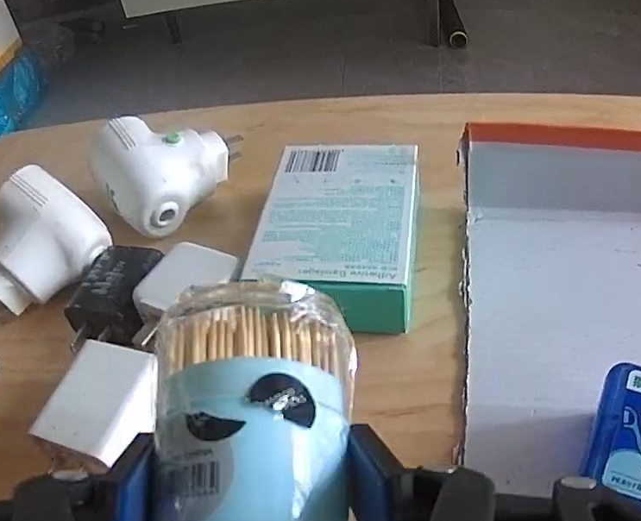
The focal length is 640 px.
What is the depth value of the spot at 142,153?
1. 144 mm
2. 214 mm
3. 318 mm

3

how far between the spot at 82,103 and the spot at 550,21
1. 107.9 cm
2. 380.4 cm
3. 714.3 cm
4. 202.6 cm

1

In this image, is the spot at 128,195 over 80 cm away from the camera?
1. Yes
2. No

2

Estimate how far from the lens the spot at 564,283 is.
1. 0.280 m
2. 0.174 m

1

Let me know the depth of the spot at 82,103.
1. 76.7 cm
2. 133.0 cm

2

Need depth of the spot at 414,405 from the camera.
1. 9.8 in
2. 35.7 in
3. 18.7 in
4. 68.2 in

1

